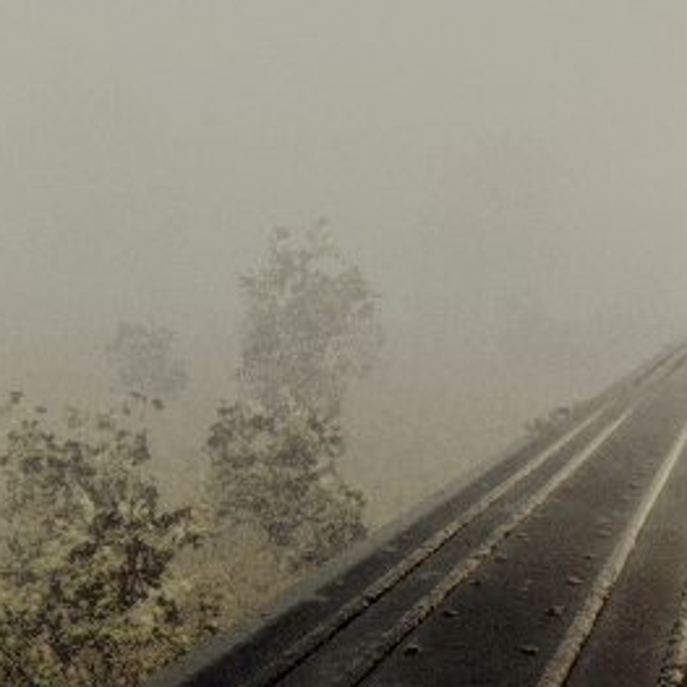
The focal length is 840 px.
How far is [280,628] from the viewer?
9.24 ft

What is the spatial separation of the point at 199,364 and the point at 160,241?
114 feet

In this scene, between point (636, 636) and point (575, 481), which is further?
point (575, 481)

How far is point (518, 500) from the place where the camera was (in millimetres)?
4434

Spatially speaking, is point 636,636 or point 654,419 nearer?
point 636,636

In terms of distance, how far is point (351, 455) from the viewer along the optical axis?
2521cm

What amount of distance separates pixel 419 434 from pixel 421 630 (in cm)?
2506

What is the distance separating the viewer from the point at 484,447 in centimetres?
2787

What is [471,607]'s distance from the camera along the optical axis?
2890 millimetres

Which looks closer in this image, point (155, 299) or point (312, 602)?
point (312, 602)

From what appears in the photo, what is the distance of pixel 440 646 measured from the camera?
2.56 meters

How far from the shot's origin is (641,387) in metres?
9.08

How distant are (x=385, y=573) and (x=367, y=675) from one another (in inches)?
38.6

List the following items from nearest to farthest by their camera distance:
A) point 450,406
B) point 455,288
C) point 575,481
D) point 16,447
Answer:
1. point 575,481
2. point 16,447
3. point 450,406
4. point 455,288

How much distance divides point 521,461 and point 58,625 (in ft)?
22.4

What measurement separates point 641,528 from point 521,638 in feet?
4.45

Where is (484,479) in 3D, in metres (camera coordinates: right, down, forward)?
(0.85, 0.83, 5.01)

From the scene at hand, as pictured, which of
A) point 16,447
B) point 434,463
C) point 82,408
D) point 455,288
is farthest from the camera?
point 455,288
